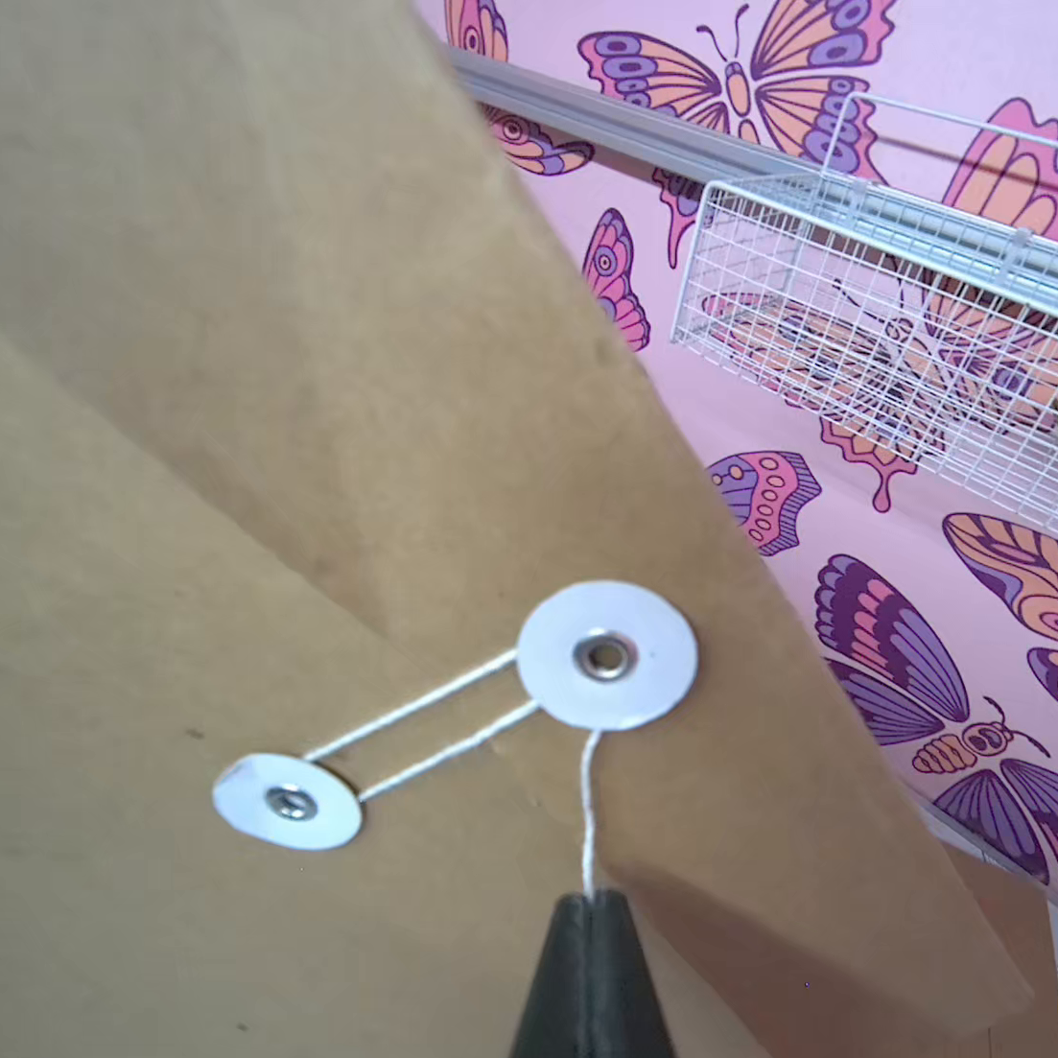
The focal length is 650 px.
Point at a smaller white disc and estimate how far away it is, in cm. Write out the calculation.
Location: (281, 797)
Edges: (217, 781), (362, 822)
Span in pixels = √((362 − 217)² + (822 − 781)²) = 151 px
Real span ≈ 2.5 cm
Distance from the camera = focal length × real span ÷ span in pixels = 650 × 2.5 ÷ 151 = 10.8 cm
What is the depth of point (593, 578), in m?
0.080
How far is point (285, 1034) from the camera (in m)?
0.161
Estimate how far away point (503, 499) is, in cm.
7.5
